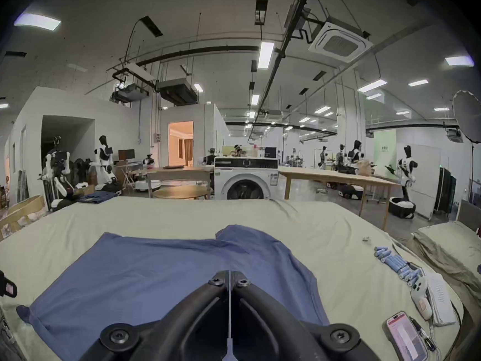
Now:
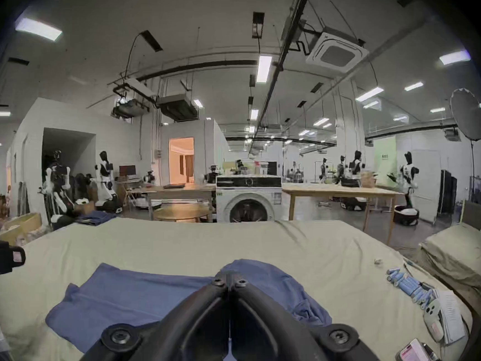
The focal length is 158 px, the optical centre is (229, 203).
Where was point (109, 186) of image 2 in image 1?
[108, 169]
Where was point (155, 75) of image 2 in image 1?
[155, 59]
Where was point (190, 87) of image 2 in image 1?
[191, 72]
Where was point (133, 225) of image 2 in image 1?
[134, 202]
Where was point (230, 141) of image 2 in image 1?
[230, 126]
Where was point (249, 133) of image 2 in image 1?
[249, 119]
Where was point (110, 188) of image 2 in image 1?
[109, 171]
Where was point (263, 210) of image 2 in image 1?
[260, 191]
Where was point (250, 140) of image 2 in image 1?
[250, 126]
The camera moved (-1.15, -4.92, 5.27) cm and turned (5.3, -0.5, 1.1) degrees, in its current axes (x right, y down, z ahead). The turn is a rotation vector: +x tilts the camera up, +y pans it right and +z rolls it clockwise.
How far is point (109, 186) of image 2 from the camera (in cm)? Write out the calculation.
Match in image 1: (108, 169)
Lens distortion: too large to triangulate
Depth by eye: about 311.3 cm
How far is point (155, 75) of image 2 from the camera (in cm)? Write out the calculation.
Match in image 1: (155, 59)
Lens distortion: too large to triangulate
Depth by eye: about 304.8 cm
